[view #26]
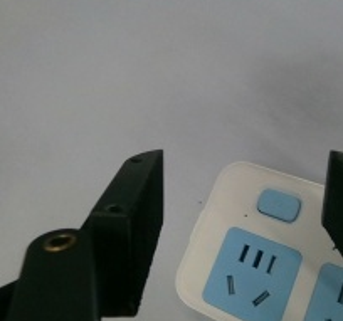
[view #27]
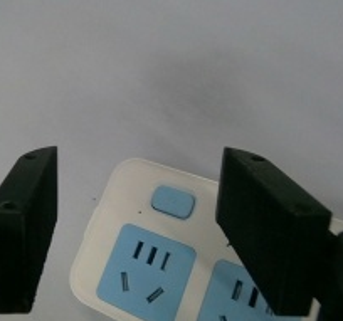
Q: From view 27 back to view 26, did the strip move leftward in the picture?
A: No.
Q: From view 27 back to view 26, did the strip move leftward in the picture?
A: No.
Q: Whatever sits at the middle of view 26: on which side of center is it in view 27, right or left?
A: Left.
